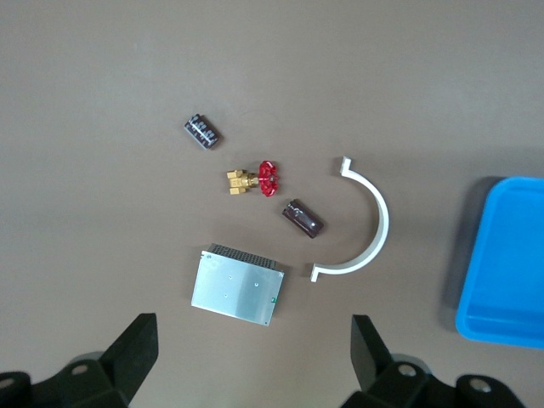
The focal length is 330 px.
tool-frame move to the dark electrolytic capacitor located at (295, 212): 4.0 cm to the right; 2.7 cm up; 33.1 cm forward.
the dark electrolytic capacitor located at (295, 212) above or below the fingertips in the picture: Above.
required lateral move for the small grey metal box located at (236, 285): Left.
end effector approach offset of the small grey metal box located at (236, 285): 34.1 cm.
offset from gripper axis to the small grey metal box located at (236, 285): 4.9 cm to the left; 8.8 cm down.
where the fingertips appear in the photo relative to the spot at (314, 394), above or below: Above.
